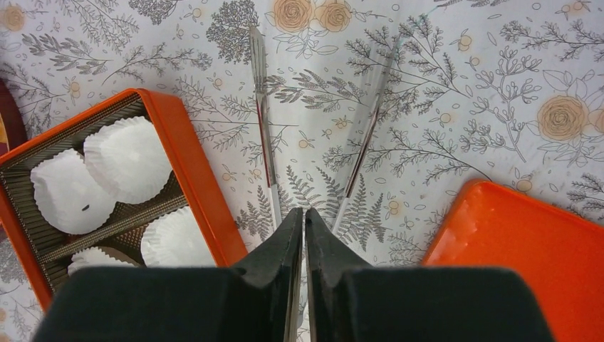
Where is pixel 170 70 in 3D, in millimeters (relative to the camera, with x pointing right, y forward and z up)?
(-140, 319, 108)

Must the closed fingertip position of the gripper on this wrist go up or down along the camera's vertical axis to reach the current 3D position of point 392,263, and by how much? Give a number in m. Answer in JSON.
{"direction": "down", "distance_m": 0.070}

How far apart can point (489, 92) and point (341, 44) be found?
5.57 inches

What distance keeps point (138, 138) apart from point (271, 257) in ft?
0.990

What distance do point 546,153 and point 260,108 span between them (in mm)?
262

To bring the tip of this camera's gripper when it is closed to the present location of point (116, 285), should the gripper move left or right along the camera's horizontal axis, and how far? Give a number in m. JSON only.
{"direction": "left", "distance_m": 0.019}

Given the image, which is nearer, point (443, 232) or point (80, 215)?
point (443, 232)

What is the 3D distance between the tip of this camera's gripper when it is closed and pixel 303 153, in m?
0.163

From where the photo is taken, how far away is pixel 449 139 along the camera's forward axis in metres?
0.284

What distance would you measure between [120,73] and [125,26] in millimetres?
49

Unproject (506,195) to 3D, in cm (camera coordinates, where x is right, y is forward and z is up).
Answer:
(18.4, 28.0, -1.9)

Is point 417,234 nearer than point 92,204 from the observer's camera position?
Yes

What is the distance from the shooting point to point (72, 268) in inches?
13.34

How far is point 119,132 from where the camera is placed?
0.323m

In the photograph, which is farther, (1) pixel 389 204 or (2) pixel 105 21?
(2) pixel 105 21

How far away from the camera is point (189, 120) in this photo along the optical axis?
318mm

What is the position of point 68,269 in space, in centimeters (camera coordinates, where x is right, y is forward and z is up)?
(-26.4, 33.9, -10.6)

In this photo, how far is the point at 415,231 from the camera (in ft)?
0.981

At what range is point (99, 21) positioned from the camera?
32.5cm

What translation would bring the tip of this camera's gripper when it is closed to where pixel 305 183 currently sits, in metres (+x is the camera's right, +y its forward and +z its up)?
(0.002, 0.161, 0.009)

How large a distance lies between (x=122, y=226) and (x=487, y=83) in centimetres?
38.9

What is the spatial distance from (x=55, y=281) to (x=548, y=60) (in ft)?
1.730

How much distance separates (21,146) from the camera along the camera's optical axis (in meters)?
0.292

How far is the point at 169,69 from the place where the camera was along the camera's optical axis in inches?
12.57

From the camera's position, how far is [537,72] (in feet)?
0.874
